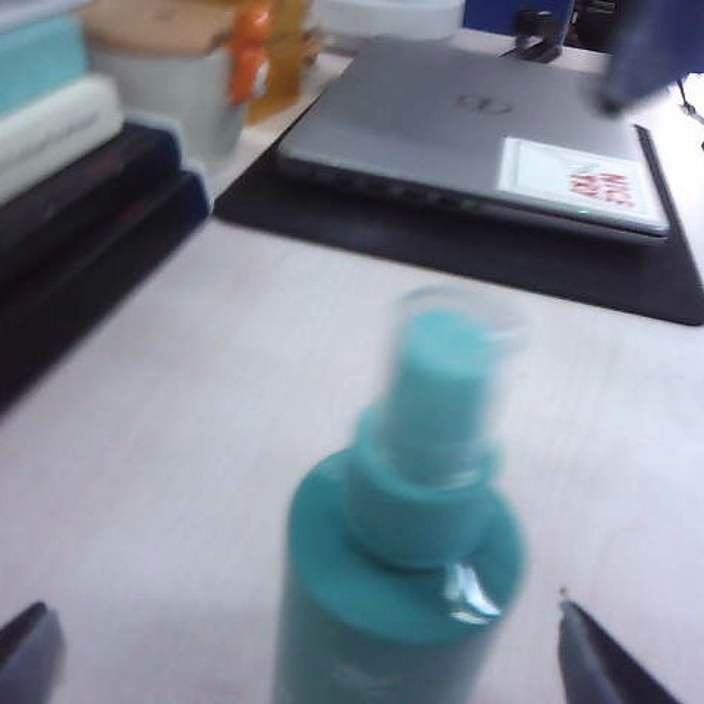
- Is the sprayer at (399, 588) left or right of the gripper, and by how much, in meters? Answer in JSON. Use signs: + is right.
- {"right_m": 0.015}
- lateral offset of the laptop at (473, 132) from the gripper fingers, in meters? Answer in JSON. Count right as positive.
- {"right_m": 0.076}
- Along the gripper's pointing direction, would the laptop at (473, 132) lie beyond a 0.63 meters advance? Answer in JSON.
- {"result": false}
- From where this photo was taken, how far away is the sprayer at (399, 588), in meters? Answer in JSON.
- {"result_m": 0.114}
